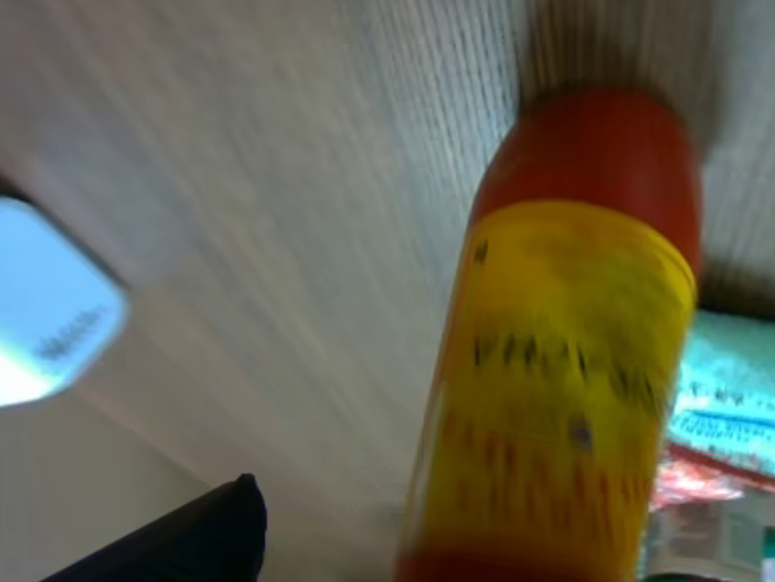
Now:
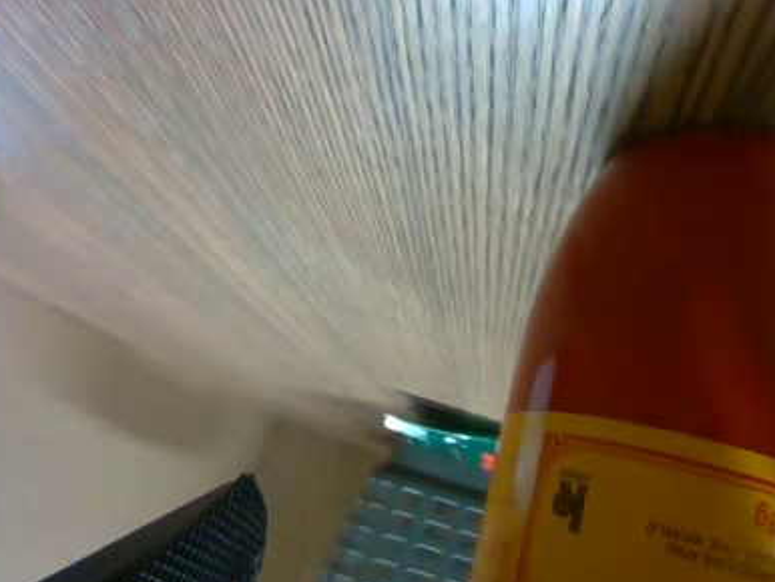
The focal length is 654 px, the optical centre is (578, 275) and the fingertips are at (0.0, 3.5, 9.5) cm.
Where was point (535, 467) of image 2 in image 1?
[467, 252]
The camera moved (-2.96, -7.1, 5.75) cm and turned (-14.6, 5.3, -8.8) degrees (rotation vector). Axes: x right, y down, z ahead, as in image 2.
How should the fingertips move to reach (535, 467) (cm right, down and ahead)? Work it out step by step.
Same point in image 1: (467, 252)
Lens distortion: small
Corrected for the turn = (467, 252) rotated by (14.6, -5.3, 8.8) degrees = (415, 55)
Shift in y = 55 - 467 = -412 px
Pixels from centre = 55 - 275 = -220 px
Depth = (focal length * move down - pixels from centre * move ahead) / shift = (654 * (-7.1) - (-220) * 5.75) / (-412) = (-4643.4 - (-1265)) / (-412) = -3378.4 / (-412) = 8.2 cm
Right of the camera = (x - centre x) * depth / focal length = (535 - 578) * 8.2 / 654 = -0.5 cm
Down from the camera = (y - centre y) * depth / focal length = (467 - 275) * 8.2 / 654 = 2.4 cm
Offset = (right, down, depth) - fingertips = (-0.5, 2.4, 8.2) - (0.0, 3.5, 9.5) = (-0.5, -1.1, -1.3) cm
Between the fingers? maybe
